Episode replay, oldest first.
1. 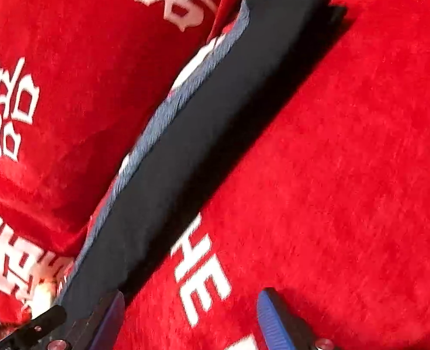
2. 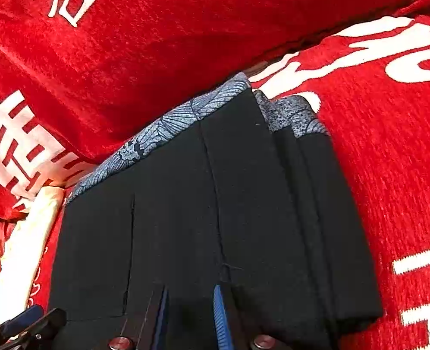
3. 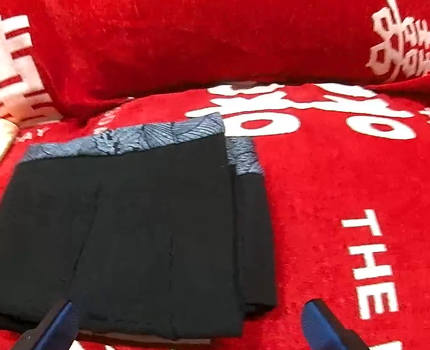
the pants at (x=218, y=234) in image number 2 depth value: 14.0 centimetres
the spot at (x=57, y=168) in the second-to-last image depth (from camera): 54.0 centimetres
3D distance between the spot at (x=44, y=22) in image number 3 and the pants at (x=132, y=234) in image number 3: 50.4 centimetres
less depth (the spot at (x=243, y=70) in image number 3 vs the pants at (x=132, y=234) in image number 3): the pants at (x=132, y=234) in image number 3
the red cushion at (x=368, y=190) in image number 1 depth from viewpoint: 10.3 centimetres
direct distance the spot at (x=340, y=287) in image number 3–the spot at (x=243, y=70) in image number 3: 37.9 centimetres
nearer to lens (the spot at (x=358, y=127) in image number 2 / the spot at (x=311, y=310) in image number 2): the spot at (x=311, y=310) in image number 2
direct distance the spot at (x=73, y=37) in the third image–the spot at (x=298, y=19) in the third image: 39.9 centimetres
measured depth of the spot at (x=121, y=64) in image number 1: 40.9 centimetres
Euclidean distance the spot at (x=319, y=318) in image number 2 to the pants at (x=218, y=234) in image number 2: 6.9 centimetres
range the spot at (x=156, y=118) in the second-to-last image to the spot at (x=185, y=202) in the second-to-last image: 31.5 centimetres
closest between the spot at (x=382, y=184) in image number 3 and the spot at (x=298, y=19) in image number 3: the spot at (x=382, y=184) in image number 3
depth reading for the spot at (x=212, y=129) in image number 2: 18.4 centimetres
